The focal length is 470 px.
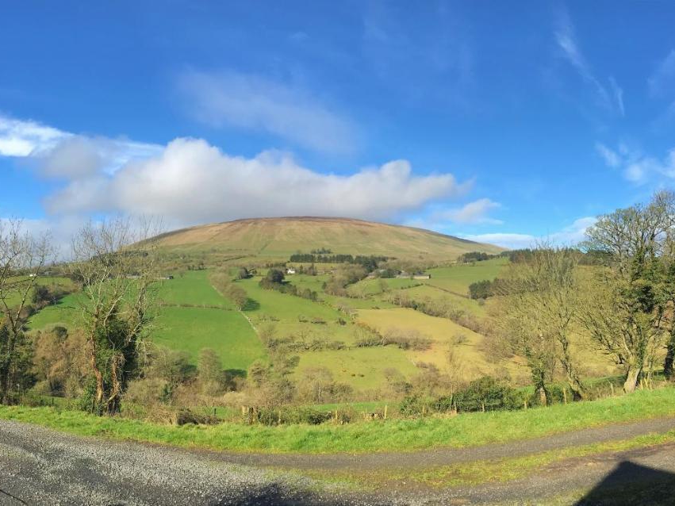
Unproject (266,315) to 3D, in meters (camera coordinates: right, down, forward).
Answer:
(-9.91, 8.74, 66.05)

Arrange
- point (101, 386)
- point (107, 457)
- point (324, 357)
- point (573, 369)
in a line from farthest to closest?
point (324, 357)
point (573, 369)
point (101, 386)
point (107, 457)

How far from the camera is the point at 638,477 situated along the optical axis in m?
12.6

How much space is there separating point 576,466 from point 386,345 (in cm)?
4534

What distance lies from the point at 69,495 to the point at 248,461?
5.53 metres

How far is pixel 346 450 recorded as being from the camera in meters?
17.6

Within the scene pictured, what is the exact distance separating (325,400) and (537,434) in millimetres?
27565

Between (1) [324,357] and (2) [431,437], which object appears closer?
(2) [431,437]

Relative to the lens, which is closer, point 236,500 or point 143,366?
point 236,500

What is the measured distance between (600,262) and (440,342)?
2717cm

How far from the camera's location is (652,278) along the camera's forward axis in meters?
30.1

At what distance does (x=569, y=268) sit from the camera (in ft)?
110

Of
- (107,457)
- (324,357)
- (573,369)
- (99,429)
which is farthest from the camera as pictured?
(324,357)

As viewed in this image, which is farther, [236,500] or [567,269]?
[567,269]

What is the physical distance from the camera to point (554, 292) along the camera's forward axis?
32.8 meters

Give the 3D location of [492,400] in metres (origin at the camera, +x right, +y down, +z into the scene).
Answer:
(9.50, 9.12, 29.09)

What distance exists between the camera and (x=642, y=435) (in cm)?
1604

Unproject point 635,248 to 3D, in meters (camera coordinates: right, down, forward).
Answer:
(19.92, -0.28, 31.61)

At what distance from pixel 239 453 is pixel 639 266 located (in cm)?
2744

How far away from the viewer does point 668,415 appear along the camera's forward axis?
18.0 meters

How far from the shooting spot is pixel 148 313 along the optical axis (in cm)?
2851

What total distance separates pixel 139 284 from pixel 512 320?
25649mm

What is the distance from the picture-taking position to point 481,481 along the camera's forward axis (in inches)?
534
